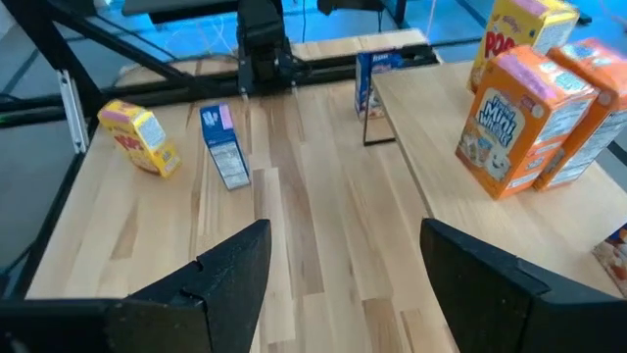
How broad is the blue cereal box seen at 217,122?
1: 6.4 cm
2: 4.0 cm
2
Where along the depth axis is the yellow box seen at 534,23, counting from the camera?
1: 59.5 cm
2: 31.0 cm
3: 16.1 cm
2
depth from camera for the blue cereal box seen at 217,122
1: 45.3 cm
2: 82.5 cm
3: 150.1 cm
1
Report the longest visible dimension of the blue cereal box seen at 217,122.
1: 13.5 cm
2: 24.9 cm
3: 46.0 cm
1
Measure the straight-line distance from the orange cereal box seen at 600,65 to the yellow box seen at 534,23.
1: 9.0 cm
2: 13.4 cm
1
